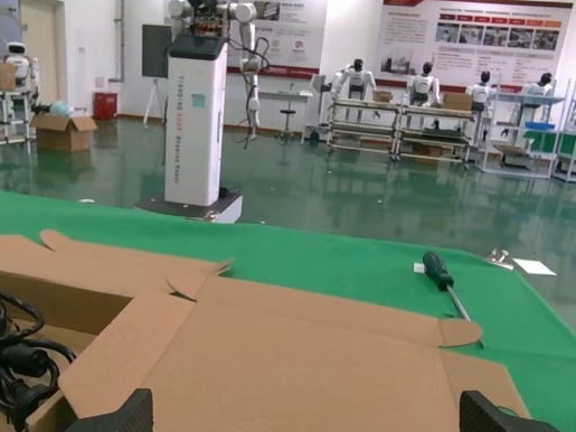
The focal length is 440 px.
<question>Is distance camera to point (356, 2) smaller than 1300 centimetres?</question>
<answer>Yes.</answer>
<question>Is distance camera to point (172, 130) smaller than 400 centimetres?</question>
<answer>Yes.</answer>
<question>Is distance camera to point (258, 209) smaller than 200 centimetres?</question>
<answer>No.</answer>
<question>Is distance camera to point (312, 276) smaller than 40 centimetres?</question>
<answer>No.</answer>
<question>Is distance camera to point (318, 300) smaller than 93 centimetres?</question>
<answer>Yes.</answer>
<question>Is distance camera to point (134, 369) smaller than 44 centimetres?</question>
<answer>Yes.</answer>
